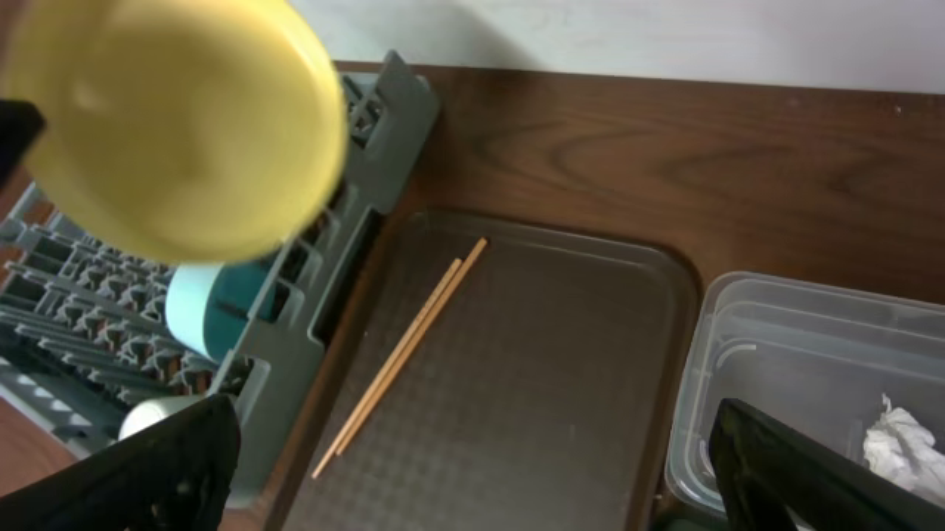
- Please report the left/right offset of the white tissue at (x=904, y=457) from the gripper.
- right: 26.2 centimetres
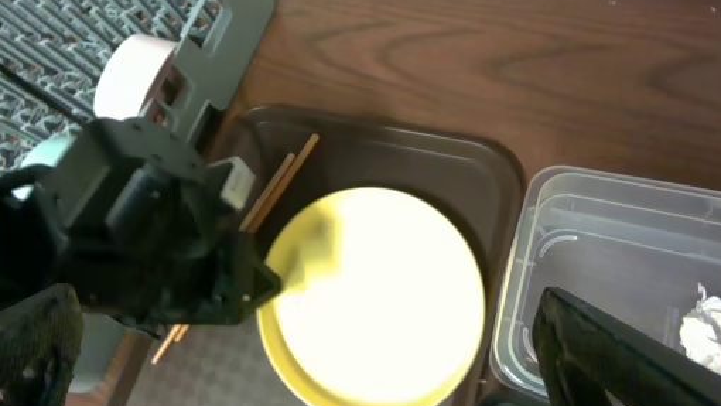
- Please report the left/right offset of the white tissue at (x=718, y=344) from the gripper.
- right: 26.1 centimetres
